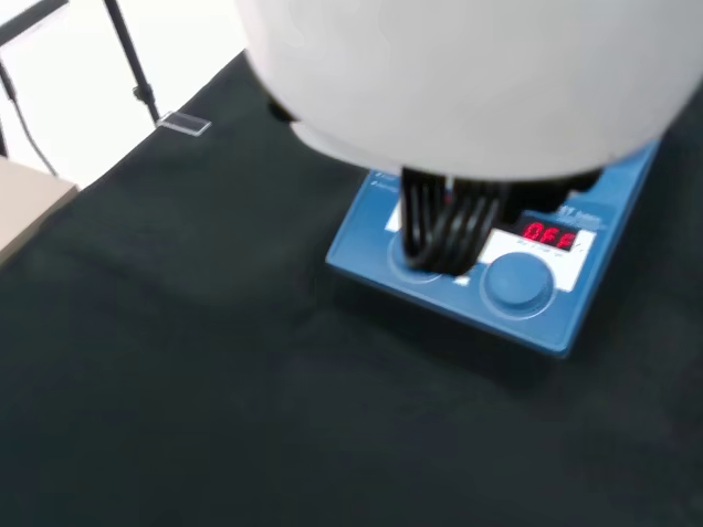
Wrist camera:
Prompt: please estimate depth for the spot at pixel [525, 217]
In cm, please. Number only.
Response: 41.2

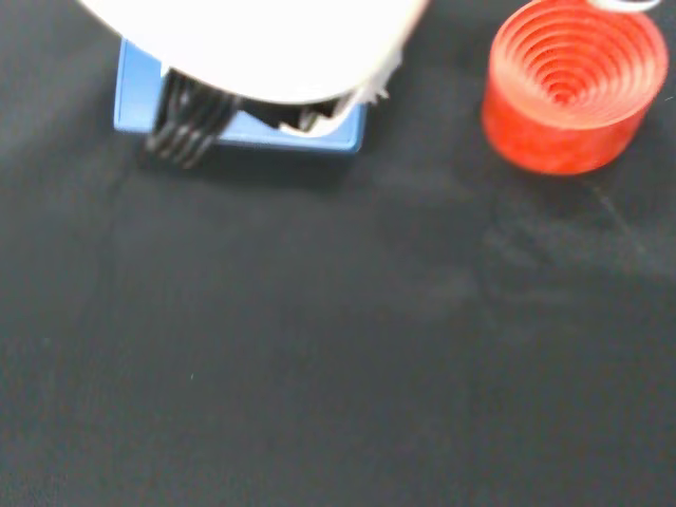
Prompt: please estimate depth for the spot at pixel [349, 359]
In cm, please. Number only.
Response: 37.2

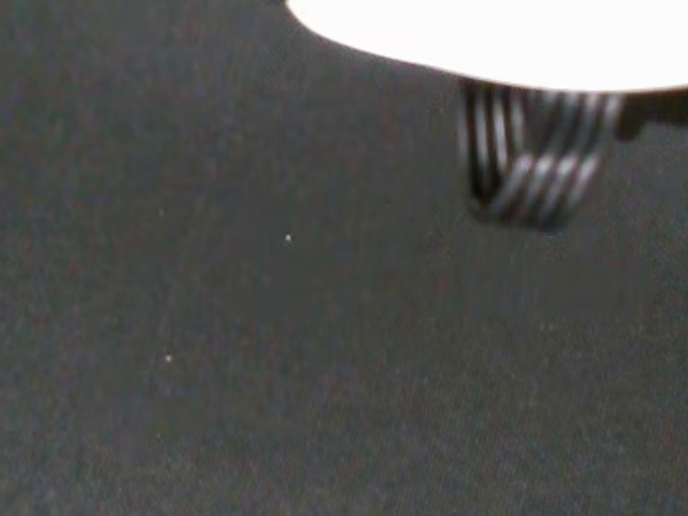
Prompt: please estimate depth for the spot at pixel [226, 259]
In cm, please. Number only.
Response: 18.4

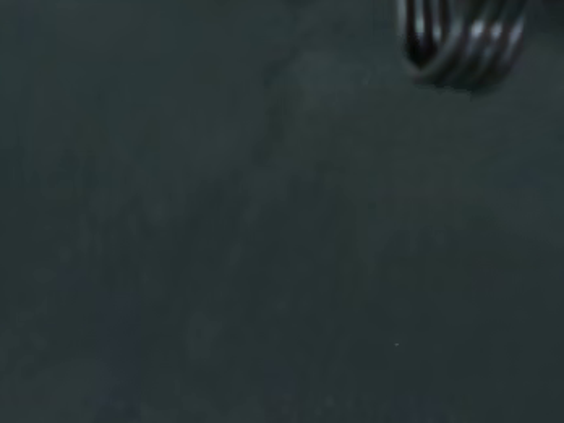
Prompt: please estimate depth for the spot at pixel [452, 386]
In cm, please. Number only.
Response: 31.6

